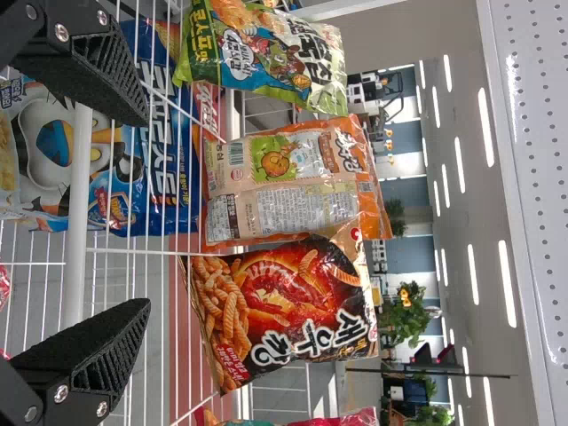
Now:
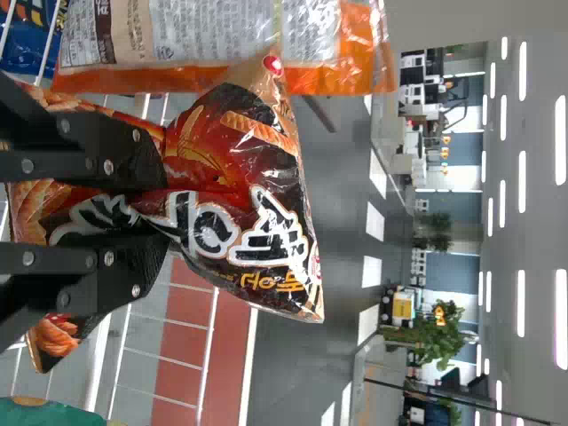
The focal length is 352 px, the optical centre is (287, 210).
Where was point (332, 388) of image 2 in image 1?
[319, 383]
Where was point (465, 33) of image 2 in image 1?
[396, 55]
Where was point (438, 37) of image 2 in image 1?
[374, 60]
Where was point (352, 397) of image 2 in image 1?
[337, 388]
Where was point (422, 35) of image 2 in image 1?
[359, 59]
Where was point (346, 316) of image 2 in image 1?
hidden
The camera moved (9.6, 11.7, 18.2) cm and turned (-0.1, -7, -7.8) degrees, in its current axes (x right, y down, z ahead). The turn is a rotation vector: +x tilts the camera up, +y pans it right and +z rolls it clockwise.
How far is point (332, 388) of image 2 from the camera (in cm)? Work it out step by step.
In image 1: (319, 383)
Lens distortion: small
With the camera's turn undone = (319, 383) rotated by (0.1, 7, 7.8) degrees = (339, 390)
Disparity in x = 339 - 332 = 7 px, too small to triangulate
Estimated depth ≈ 411.3 cm
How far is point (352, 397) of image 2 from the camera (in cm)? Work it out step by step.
In image 1: (337, 388)
Lens distortion: small
With the camera's turn undone = (337, 388) rotated by (0.1, 7, 7.8) degrees = (356, 399)
Disparity in x = 356 - 352 = 4 px, too small to triangulate
Estimated depth ≈ 491.1 cm
